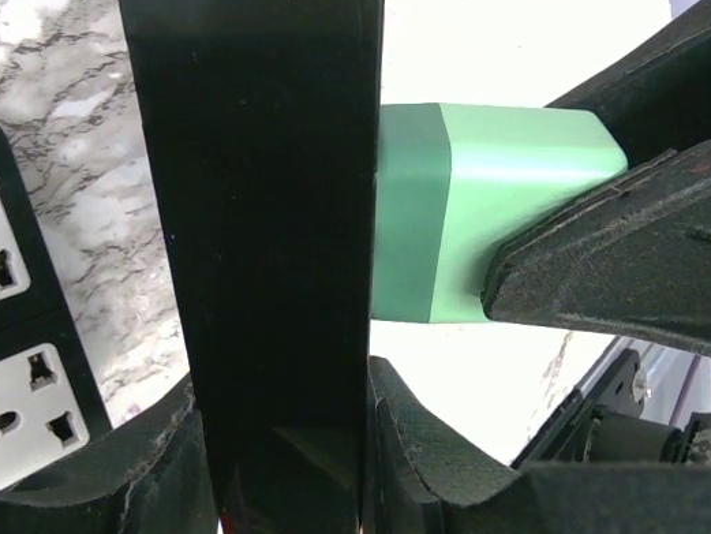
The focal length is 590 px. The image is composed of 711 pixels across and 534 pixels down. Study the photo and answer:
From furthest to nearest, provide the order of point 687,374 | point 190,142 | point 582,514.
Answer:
point 687,374
point 190,142
point 582,514

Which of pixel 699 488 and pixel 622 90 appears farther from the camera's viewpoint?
pixel 622 90

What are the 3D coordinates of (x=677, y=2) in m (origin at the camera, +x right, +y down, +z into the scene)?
(0.284, -0.234, 0.546)

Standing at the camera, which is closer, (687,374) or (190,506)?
(190,506)

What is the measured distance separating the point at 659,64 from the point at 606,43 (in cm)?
38.2

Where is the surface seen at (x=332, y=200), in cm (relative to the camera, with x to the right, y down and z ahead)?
(-0.3, -0.9, 8.2)

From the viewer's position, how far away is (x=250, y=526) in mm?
120

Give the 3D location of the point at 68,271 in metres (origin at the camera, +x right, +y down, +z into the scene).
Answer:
(-0.095, 0.001, 0.191)

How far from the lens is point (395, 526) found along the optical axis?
0.079 m

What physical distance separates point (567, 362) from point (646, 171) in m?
0.376

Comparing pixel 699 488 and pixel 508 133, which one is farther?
pixel 508 133

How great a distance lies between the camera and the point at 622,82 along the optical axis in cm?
12.0

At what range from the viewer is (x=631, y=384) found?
20.62 inches

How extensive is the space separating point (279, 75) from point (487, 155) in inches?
1.80

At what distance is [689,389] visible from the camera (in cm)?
63.6

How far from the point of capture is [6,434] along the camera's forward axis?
0.502ft

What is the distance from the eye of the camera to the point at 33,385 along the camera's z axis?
0.157 m

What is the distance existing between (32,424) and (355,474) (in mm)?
101

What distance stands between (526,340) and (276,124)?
36.1cm

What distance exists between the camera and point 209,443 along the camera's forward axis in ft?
0.345

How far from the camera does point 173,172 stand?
78 millimetres

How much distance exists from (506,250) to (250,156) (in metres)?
0.054

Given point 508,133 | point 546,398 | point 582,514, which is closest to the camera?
point 582,514
